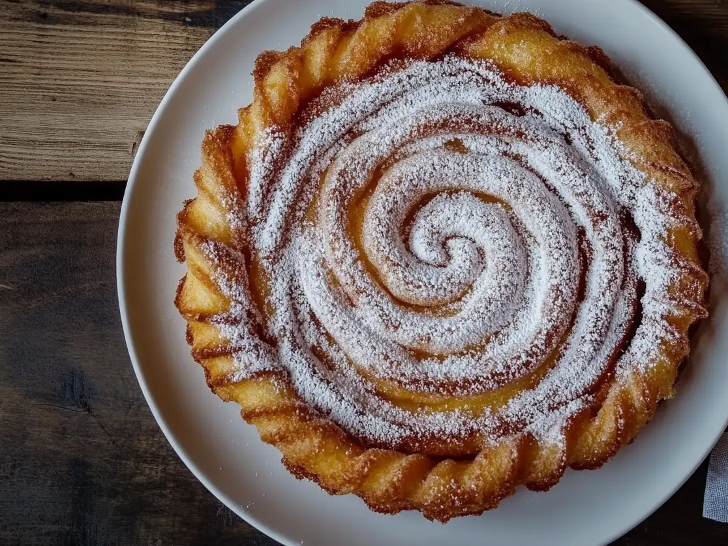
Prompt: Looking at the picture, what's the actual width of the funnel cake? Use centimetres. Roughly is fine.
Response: 21

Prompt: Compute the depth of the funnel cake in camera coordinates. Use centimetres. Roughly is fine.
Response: 41

